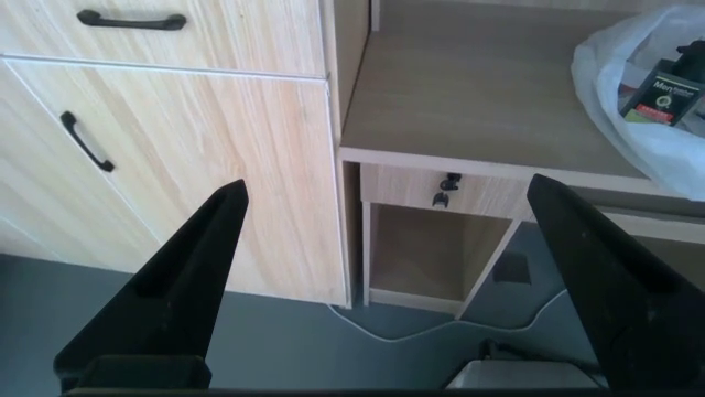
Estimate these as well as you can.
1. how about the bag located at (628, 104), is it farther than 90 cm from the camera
no
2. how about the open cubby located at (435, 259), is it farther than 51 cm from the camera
yes
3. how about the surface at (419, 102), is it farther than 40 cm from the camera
yes
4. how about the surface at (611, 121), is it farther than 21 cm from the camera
yes
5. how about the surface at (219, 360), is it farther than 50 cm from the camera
yes
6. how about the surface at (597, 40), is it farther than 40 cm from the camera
yes
